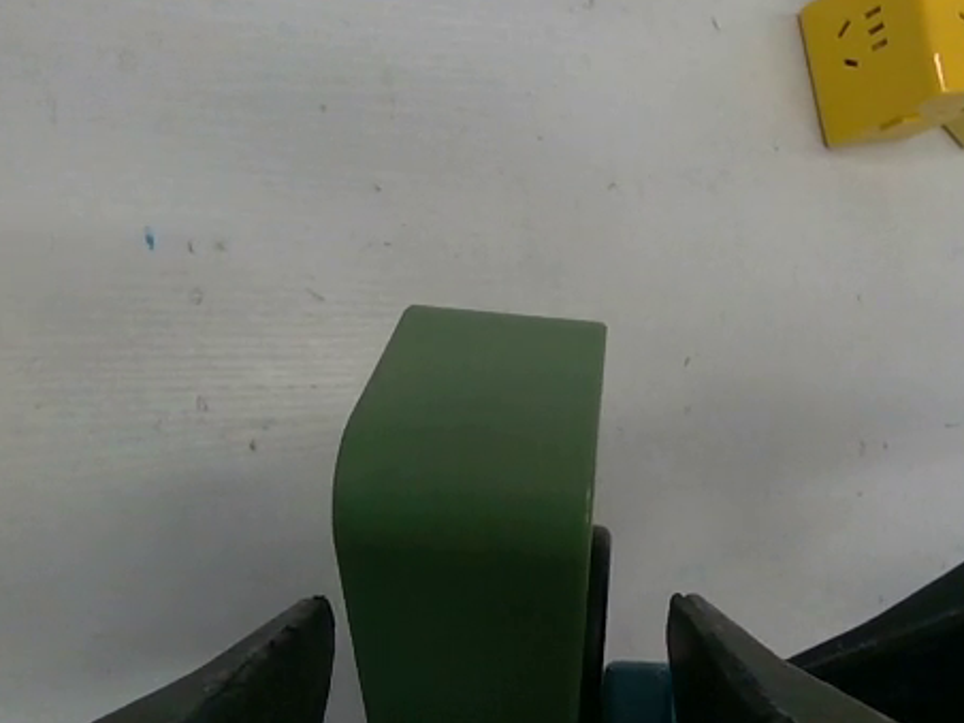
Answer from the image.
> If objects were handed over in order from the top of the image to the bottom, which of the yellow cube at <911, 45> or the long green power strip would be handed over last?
The long green power strip.
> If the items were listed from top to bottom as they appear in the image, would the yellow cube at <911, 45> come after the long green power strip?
No.
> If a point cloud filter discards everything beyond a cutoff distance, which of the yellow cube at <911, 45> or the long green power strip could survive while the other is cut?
The long green power strip.
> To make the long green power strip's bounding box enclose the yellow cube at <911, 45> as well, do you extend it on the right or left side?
Right.
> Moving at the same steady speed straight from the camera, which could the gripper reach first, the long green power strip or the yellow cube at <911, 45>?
The long green power strip.
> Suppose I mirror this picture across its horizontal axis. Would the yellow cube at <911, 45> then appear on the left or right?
Right.
